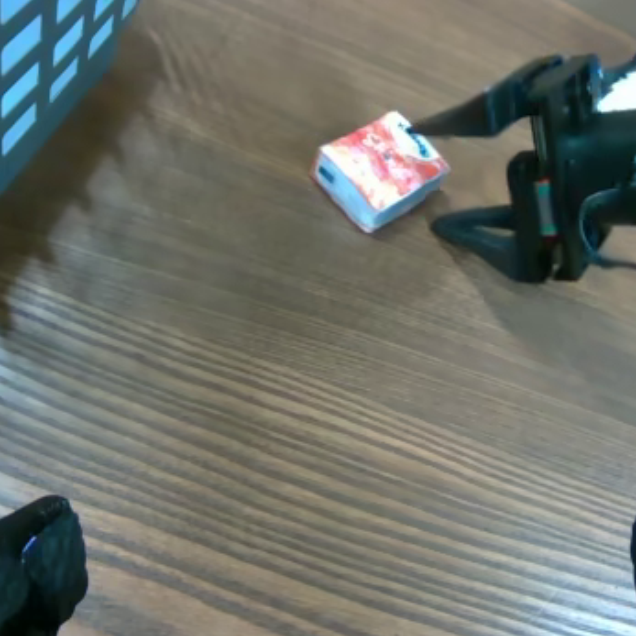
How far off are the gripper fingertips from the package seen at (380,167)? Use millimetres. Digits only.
285

